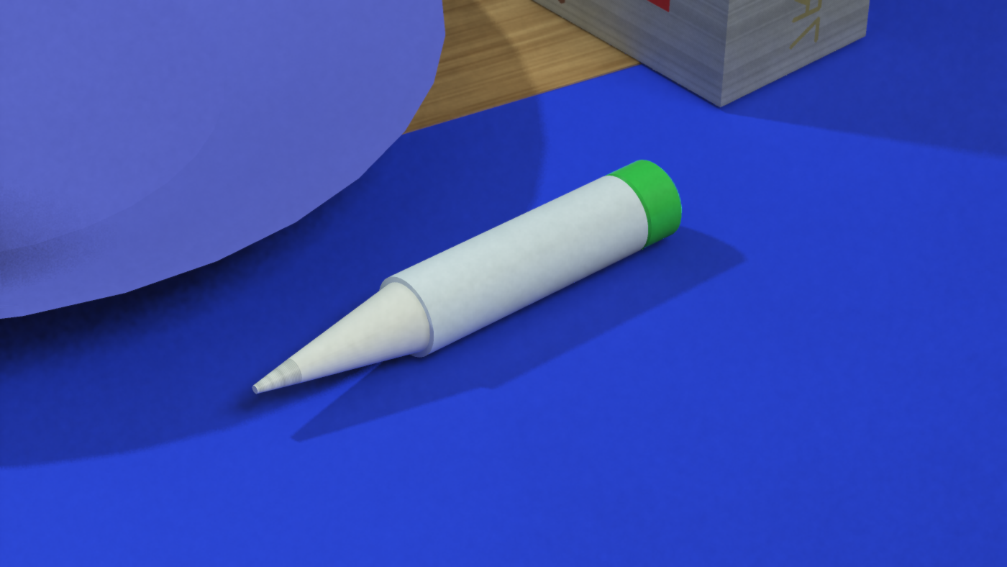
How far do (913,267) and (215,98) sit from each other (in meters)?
0.162

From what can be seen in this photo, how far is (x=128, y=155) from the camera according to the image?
0.647 metres

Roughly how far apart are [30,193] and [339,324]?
90 mm

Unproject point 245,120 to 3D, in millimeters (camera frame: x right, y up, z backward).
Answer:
(-57, 36, -655)

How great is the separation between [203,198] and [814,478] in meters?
0.147

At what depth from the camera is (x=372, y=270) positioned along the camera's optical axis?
24.47 inches

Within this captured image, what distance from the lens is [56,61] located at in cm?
67.8

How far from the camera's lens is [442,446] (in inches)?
22.59

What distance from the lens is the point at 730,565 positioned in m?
0.548

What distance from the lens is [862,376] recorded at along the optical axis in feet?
1.954

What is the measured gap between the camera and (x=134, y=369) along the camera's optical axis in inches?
23.28

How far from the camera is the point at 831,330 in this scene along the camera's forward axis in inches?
23.95

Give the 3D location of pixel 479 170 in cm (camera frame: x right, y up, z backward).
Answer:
(-0.5, 2.5, -65.3)

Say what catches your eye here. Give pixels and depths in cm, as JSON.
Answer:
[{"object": "marker", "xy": [494, 274], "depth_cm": 59.6}]

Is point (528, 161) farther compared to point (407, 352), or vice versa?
point (528, 161)

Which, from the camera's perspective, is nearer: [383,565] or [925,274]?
[383,565]

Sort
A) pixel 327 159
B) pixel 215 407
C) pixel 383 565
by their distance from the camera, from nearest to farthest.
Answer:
1. pixel 383 565
2. pixel 215 407
3. pixel 327 159

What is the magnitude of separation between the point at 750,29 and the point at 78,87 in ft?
0.504
